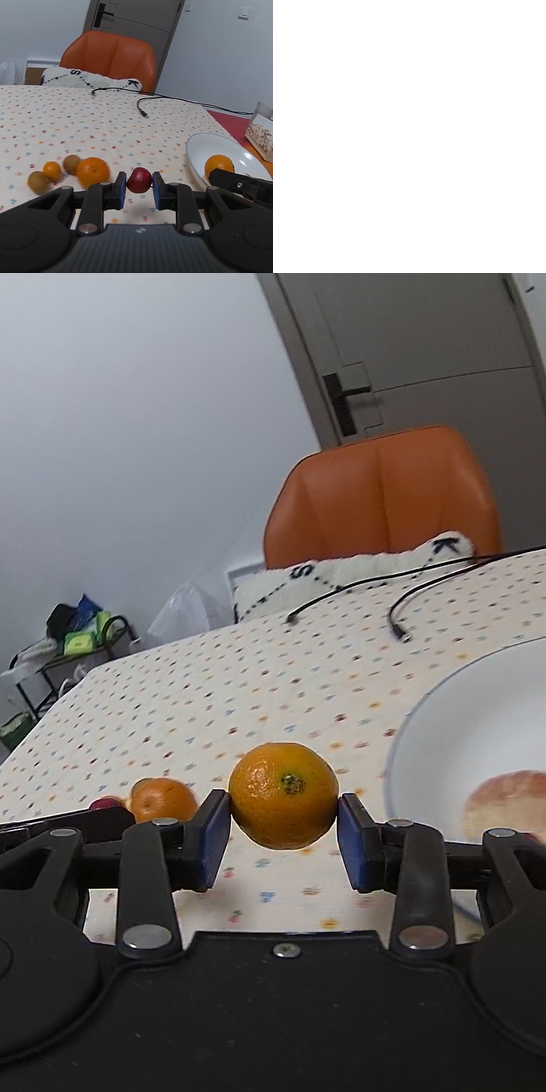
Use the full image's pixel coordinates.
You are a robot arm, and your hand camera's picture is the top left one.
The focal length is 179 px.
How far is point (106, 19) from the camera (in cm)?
133.8
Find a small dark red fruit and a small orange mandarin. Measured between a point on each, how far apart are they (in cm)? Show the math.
Small dark red fruit: pixel (139, 180), depth ~ 14.5 cm
Small orange mandarin: pixel (52, 170), depth ~ 19.9 cm
Difference in the image plane ~ 10.8 cm
Depth difference = 19.9 - 14.5 = 5.4 cm
Distance = sqrt(difference in the image plane**2 + depth difference**2) = sqrt(10.8**2 + 5.4**2) = 12.1 cm
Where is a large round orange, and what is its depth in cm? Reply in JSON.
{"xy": [93, 172], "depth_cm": 20.5}
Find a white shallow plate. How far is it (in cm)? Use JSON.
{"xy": [197, 141], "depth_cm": 33.6}
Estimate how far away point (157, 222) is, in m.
0.201
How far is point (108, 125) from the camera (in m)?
0.356
